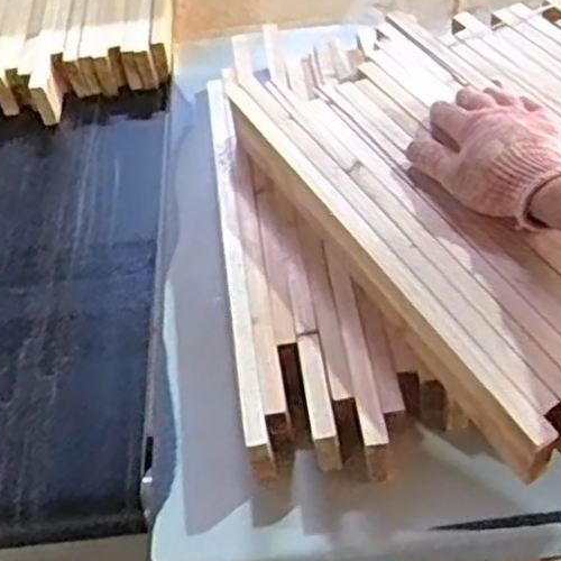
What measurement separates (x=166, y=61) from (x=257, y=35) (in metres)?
0.123

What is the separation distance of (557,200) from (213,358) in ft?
1.101

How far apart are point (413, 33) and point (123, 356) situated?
469mm

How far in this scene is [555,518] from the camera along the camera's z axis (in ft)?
1.986

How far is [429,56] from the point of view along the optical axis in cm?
82.6

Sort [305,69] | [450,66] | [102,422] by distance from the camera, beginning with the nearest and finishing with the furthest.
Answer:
[102,422] < [450,66] < [305,69]

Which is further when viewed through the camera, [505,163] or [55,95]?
[55,95]

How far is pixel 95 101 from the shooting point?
1.051m

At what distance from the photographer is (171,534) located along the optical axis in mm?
636

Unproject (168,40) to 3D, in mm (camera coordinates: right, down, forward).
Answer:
(-152, -327, 1092)

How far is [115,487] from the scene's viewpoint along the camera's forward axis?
2.272 ft

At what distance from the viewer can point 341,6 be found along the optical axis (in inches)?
45.90

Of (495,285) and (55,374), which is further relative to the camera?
(55,374)

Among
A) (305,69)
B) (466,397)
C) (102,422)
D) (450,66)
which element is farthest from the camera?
(305,69)

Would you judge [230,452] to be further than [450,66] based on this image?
No

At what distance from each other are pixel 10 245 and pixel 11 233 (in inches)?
0.79

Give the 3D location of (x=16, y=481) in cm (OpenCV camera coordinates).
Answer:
(-23.5, 17.9, 70.0)

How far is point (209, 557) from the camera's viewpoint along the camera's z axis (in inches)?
24.44

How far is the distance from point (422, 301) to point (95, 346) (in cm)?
34.7

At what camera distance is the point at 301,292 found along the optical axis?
2.335ft

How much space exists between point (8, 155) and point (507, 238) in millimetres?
664

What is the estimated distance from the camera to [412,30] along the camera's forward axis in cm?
87.1

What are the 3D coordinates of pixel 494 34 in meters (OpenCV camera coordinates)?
(0.226, -0.260, 0.834)
